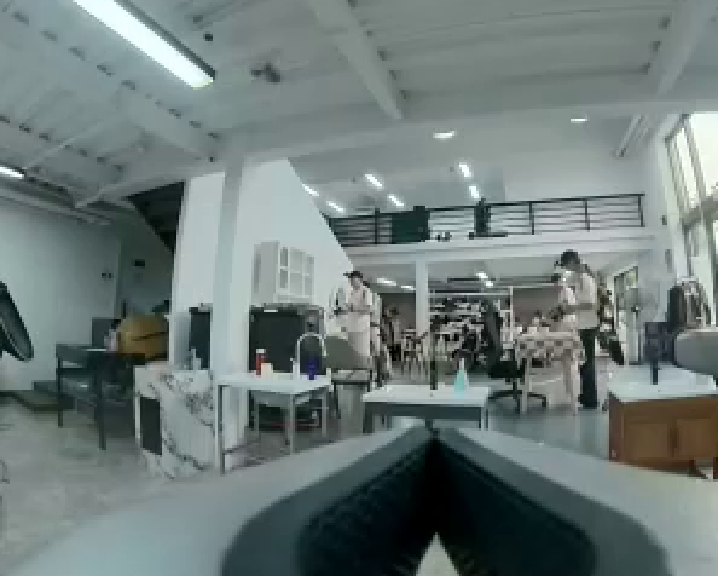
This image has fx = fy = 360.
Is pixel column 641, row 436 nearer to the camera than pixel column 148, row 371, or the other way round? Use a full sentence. Of pixel column 148, row 371 and pixel column 641, row 436, the shallower in depth is pixel column 641, row 436.
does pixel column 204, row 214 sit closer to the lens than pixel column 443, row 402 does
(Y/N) N
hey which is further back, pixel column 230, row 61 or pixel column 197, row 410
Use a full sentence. Checking pixel column 230, row 61 against pixel column 197, row 410, the farther from the camera turns out to be pixel column 197, row 410.
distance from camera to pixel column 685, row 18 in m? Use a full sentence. The range from the camera to pixel column 685, row 18 is 1.14 m.
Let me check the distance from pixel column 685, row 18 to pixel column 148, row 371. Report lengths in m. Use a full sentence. The real-world distance between pixel column 685, row 18 and pixel column 148, row 371 is approximately 4.22 m.
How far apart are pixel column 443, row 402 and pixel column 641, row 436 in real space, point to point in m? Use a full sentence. From pixel column 443, row 402 to pixel column 641, row 436 it is 1.10 m.
